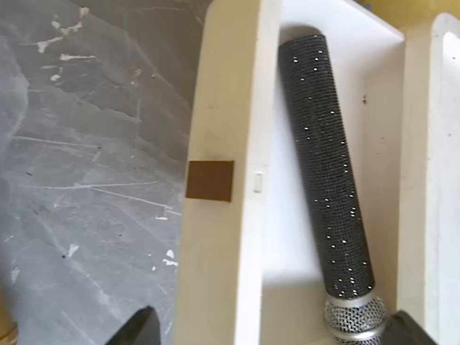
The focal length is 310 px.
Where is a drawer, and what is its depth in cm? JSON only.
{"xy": [227, 122], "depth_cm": 17.1}
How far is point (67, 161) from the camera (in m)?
0.291
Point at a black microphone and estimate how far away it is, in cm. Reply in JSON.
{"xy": [329, 190], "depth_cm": 23.2}
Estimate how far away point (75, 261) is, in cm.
29.1
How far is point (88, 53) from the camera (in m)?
0.306
